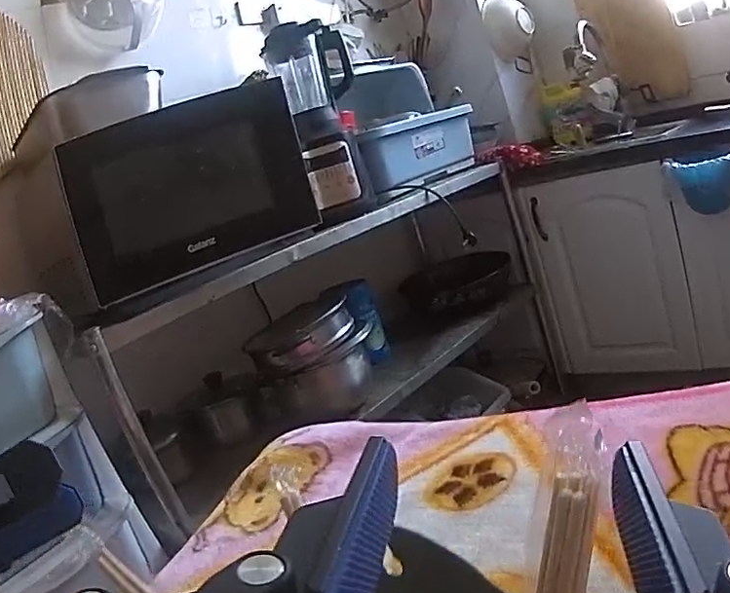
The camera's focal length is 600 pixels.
need distance point x=408, y=103 to the microwave near x=189, y=186
I need it in inches. Answer: 36.8 in
Depth to point x=92, y=355, please. I need it in inches. Answer: 32.2 in
I want to know how far the microwave near x=189, y=186 is from the camera. I need it in inches. Answer: 35.8 in
Tell me the distance between point x=591, y=142 and point x=83, y=101. I need it in inches. Answer: 51.9 in
Find the depth of point x=365, y=564. I need it in inches. Answer: 3.6 in
Can you tell how far point x=591, y=142 is from the camera? I need it in inches. Answer: 61.9 in
